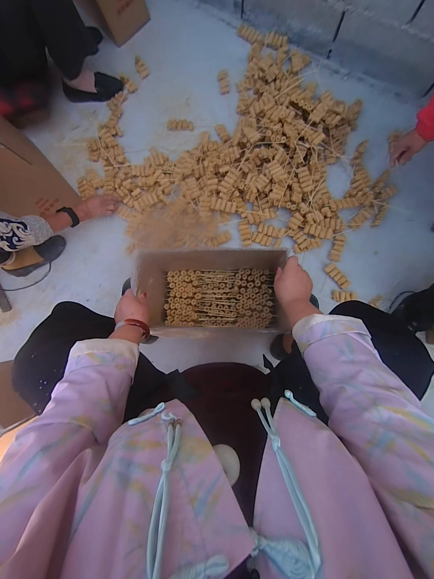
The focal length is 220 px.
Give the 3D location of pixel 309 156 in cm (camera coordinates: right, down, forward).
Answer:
(33.7, -48.6, 81.2)

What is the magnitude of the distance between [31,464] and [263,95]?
1171 millimetres

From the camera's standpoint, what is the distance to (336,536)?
0.499 ft

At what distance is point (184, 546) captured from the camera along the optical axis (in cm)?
15.4

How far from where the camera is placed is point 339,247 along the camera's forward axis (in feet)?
2.656

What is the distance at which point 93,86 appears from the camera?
3.033 feet

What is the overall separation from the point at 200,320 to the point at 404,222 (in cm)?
81.4

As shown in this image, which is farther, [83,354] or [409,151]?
[409,151]

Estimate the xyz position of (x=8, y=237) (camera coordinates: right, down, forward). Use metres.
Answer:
(-0.588, -0.147, 0.628)

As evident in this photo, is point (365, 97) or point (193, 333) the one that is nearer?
point (193, 333)

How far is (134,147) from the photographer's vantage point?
3.076 ft

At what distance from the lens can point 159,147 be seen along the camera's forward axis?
3.065 ft

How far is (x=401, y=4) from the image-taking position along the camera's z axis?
690 millimetres

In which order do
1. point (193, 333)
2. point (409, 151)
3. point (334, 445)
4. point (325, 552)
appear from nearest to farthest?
point (325, 552), point (334, 445), point (193, 333), point (409, 151)

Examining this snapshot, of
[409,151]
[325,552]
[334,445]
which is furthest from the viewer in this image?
[409,151]

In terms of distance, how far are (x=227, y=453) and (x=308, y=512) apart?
7.6 cm

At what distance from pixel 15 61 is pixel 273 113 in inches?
34.51

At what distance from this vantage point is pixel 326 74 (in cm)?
92.7

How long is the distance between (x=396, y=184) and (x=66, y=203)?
1.244m

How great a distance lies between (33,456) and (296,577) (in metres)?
0.249

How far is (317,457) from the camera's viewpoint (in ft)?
0.663

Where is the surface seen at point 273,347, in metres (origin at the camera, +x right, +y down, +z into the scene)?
(0.197, 0.204, 0.777)

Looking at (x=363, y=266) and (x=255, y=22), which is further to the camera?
(x=255, y=22)
